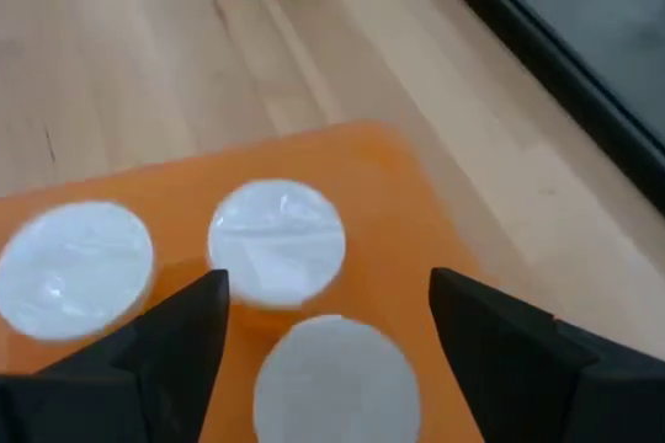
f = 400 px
(1) If the camera had to dodge the white cap at (75,262), which way should it dodge, left or right?
Solution: Right.
(2) Which side of the gripper, from the camera's view, would a correct description put the white cap at (75,262) on, right or left?
Solution: Left.
